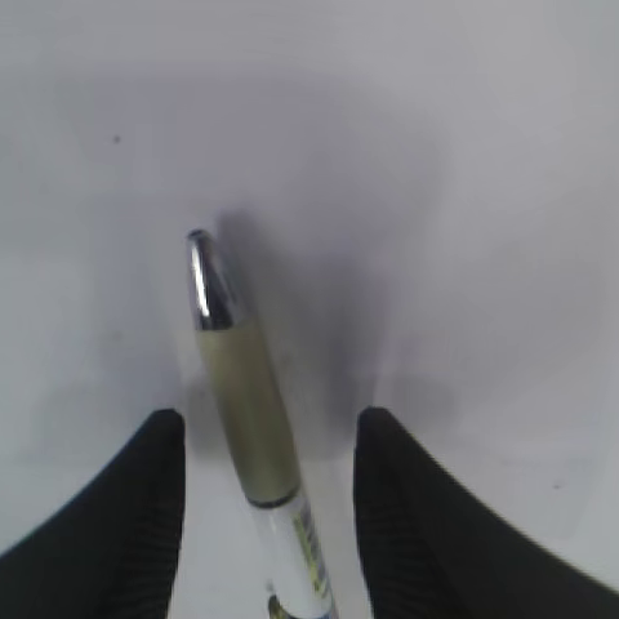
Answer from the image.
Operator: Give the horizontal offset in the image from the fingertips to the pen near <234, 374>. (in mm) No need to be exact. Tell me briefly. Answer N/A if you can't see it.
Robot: 7 millimetres left, more or less.
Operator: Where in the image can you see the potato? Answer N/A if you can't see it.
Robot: N/A
